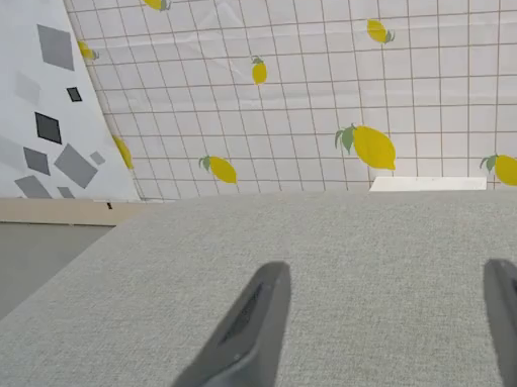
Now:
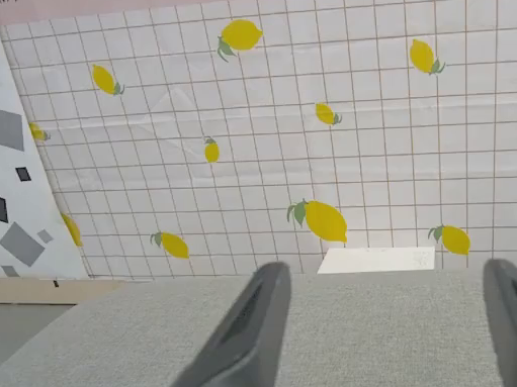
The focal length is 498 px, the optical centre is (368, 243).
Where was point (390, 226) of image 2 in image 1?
[440, 154]
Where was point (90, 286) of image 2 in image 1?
[141, 209]
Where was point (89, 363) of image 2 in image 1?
[146, 268]
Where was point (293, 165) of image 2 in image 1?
[343, 87]
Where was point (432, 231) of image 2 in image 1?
[485, 161]
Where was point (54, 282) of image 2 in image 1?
[107, 204]
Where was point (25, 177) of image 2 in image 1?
[76, 97]
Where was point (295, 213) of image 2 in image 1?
[343, 139]
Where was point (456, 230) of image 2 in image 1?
[511, 160]
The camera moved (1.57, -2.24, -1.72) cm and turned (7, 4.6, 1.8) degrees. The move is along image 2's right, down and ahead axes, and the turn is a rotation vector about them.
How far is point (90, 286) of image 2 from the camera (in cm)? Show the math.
Same point in image 1: (141, 209)
Lens distortion: small
With the camera's turn undone = (141, 209) rotated by (-7, -4.6, -1.8) degrees = (91, 278)
Parallax in y = 278 - 286 = -8 px, too small to triangulate
Estimated depth ≈ 118.3 cm
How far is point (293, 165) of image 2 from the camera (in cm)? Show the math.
Same point in image 1: (343, 87)
Lens distortion: small
With the camera's turn undone = (343, 87) rotated by (-7, -4.6, -1.8) degrees = (300, 152)
Parallax in y = 152 - 165 = -13 px
Pixels from centre = 152 - 243 = -91 px
Depth = (focal length × move down - pixels from centre × move ahead) / parallax = (498 × (-2.24) - (-91) × (-1.72)) / (-13) = (-1115.52 - 156.52) / (-13) = -1272.04 / (-13) = 97.8 cm
